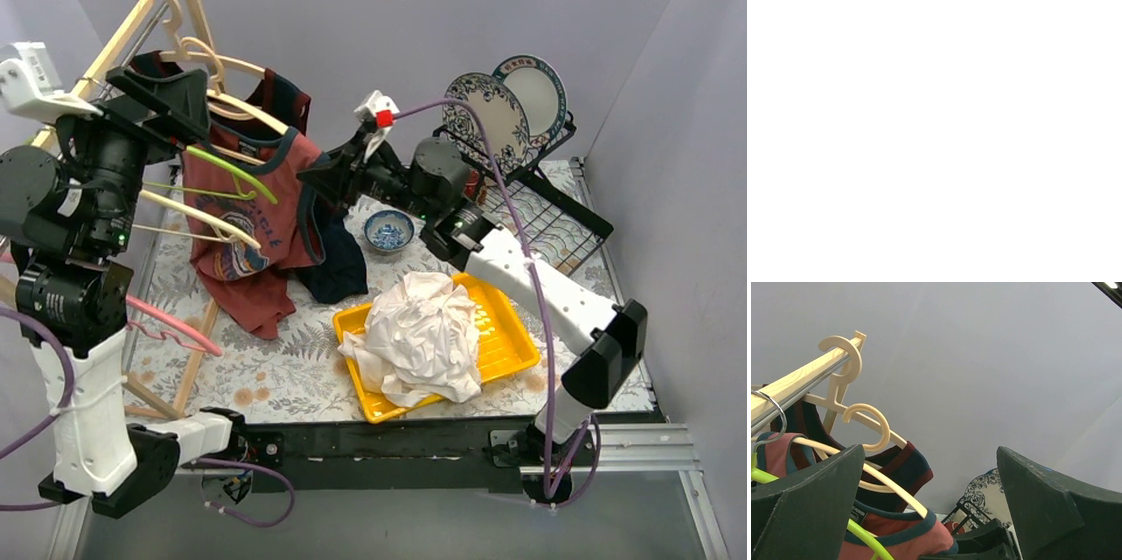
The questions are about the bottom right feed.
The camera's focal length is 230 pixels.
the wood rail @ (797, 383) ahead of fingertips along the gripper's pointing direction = 11.3 cm
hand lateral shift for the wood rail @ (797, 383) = left: 15.0 cm
